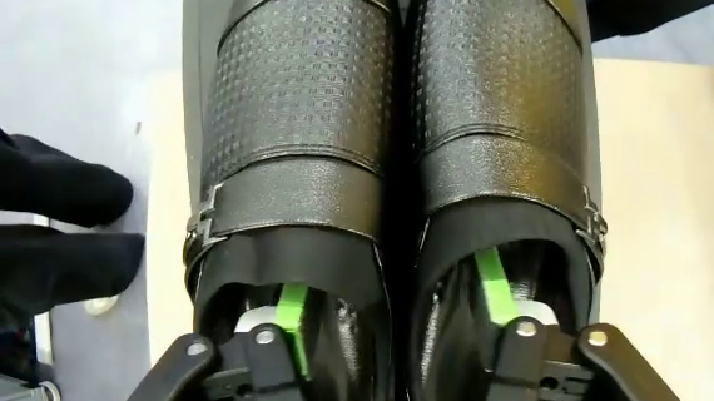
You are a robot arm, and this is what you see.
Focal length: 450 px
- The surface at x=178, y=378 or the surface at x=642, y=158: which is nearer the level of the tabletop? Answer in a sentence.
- Of the surface at x=178, y=378 and the surface at x=642, y=158, the surface at x=642, y=158 is lower.
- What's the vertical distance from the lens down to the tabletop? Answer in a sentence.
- The camera is 307mm above the tabletop.
